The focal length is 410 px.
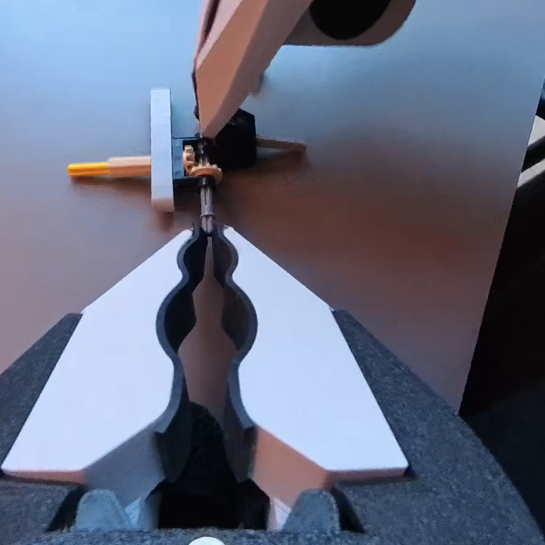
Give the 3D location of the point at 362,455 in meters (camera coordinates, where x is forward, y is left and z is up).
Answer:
(0.069, -0.013, -0.029)

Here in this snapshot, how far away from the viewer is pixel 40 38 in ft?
0.532

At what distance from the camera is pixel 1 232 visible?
0.137 metres

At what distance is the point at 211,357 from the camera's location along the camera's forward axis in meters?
0.145

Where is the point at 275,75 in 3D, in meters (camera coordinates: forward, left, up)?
(0.187, 0.001, 0.087)

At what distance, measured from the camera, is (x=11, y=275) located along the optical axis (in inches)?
5.27

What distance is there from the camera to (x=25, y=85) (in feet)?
0.507

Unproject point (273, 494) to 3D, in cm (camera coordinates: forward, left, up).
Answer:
(7.4, 0.1, -4.0)

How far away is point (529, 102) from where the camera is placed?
0.218 metres

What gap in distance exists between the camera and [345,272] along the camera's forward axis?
16.8 cm

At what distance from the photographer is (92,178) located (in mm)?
151

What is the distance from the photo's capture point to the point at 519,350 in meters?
0.172
